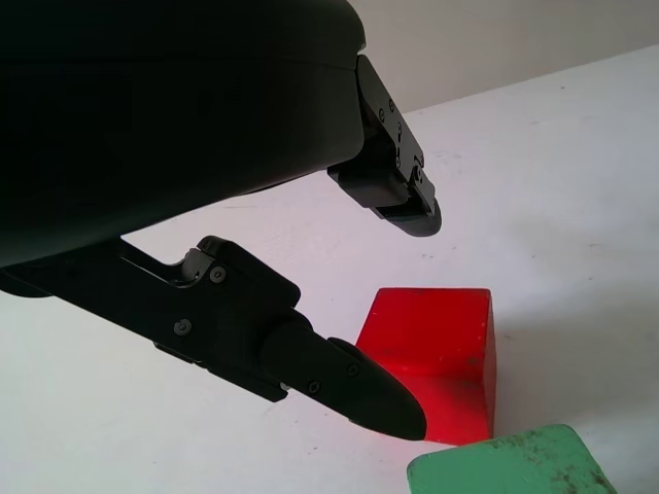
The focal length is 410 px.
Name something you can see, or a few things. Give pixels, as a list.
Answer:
- red block (437,351)

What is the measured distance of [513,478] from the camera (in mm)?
105

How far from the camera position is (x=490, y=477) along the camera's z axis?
10.6 cm

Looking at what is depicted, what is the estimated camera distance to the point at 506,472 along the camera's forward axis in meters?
0.106

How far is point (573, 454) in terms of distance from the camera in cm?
10.6
